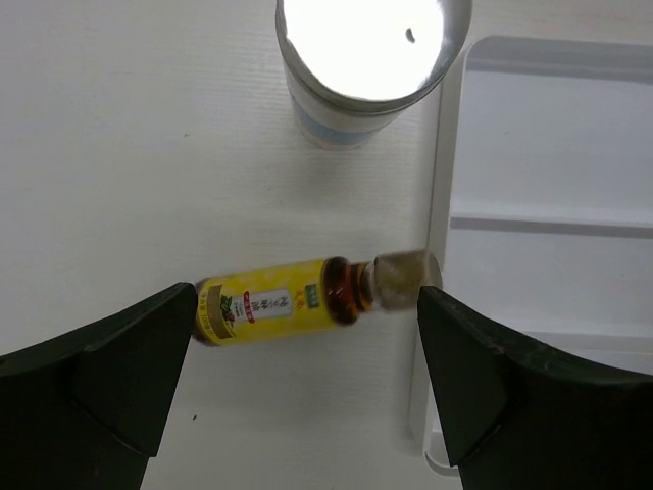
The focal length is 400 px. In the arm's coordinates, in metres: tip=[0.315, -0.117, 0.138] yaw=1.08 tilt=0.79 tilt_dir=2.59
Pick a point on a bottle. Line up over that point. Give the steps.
Bottle: at (318, 295)
Going straight down, the gripper lands at: (301, 267)
Error right in the image ≈ 0.008 m
Error up in the image ≈ -0.013 m
Image right, in the arm's axes = (cos(yaw), sin(yaw)) = (cos(1.08), sin(1.08)) = (0.471, 0.882)
Image up, in the arm's axes = (-sin(yaw), cos(yaw)) = (-0.882, 0.471)
Move = error right · image right + error up · image up = 0.008 · (0.471, 0.882) + (-0.013) · (-0.882, 0.471) = (0.015, 0.001) m
Goal = tip + move = (0.315, -0.117) + (0.015, 0.001) = (0.330, -0.116) m
Distance to move = √(0.015² + 0.001²) = 0.015 m
Lined up before the move (within 0.02 m)? 0.015 < 0.02, so yes
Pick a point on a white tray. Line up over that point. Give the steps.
White tray: at (549, 239)
Going straight down, the gripper lands at: (301, 267)
Error right in the image ≈ 0.169 m
Error up in the image ≈ 0.012 m
Image right, in the arm's axes = (cos(yaw), sin(yaw)) = (cos(1.08), sin(1.08)) = (0.471, 0.882)
Image up, in the arm's axes = (-sin(yaw), cos(yaw)) = (-0.882, 0.471)
Move = error right · image right + error up · image up = 0.169 · (0.471, 0.882) + 0.012 · (-0.882, 0.471) = (0.069, 0.155) m
Goal = tip + move = (0.315, -0.117) + (0.069, 0.155) = (0.384, 0.038) m
Distance to move = √(0.069² + 0.155²) = 0.170 m
Lined up before the move (within 0.02 m)? 0.170 ≥ 0.02, so no
